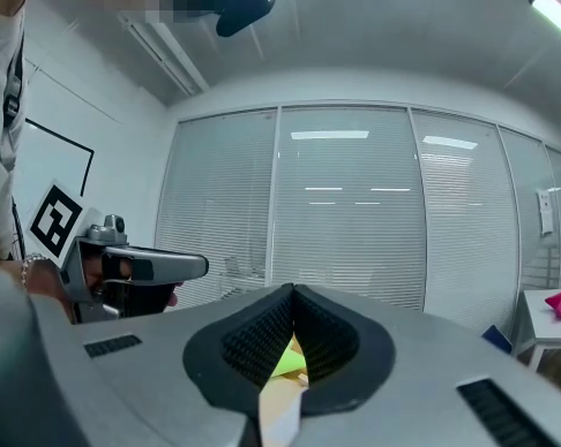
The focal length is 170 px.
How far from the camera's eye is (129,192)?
154.4cm

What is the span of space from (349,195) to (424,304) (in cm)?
101.7

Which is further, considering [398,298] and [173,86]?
[173,86]

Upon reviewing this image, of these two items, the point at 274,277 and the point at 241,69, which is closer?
the point at 274,277

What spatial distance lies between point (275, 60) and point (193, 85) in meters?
1.013

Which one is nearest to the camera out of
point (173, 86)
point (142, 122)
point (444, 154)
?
point (444, 154)

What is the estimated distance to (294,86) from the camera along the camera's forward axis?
135.8 cm

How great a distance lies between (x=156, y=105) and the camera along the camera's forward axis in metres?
1.587

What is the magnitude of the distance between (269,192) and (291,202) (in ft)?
0.632

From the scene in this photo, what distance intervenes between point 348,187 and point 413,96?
46.63 inches

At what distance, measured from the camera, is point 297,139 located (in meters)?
1.326

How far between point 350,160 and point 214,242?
4.248 ft

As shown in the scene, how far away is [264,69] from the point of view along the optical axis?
4.757 ft

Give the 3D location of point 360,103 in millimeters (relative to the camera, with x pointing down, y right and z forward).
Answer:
(-1031, 698, 1196)

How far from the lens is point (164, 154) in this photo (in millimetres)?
1641

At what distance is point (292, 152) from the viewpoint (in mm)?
1328

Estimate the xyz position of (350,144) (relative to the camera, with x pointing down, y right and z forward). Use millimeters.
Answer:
(-622, 560, 1231)

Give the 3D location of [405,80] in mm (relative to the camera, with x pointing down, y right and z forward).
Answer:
(-1393, 1256, 1125)

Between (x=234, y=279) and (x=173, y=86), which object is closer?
(x=234, y=279)

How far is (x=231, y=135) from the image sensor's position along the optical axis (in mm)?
1467

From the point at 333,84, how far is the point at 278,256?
5.332 feet

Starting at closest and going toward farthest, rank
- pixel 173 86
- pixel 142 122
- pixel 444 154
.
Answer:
pixel 444 154, pixel 142 122, pixel 173 86

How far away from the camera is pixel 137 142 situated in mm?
1513
